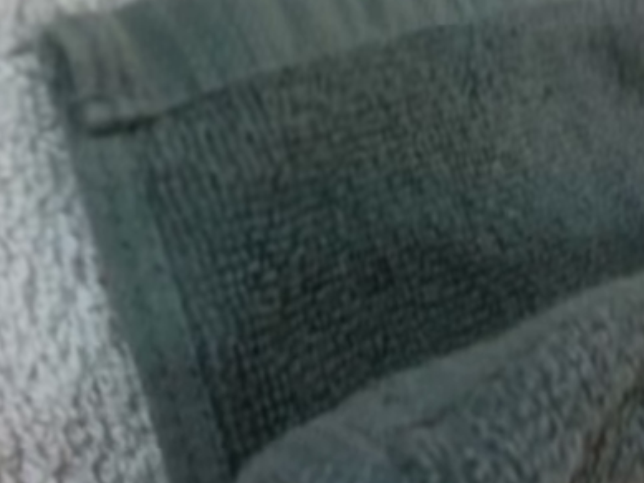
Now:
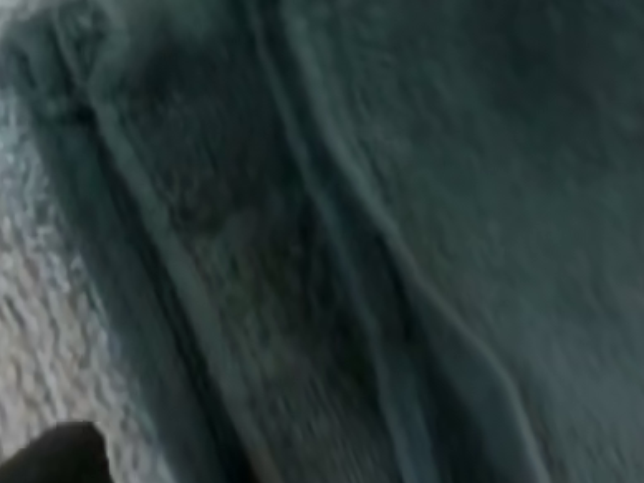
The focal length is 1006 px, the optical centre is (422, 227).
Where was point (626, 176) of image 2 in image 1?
out of view
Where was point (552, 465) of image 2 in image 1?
out of view
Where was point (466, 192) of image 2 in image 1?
out of view
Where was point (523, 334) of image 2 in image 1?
out of view
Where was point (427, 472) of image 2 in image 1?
out of view
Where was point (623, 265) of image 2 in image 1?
out of view
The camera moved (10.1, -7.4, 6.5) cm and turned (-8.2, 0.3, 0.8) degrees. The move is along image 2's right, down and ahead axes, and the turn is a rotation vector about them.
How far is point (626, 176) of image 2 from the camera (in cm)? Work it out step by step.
Same point in image 1: out of view, so can't triangulate
Depth by eye ≈ 14.1 cm
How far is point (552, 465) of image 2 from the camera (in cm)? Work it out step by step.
Same point in image 1: out of view, so can't triangulate
Depth by eye ≈ 13.1 cm
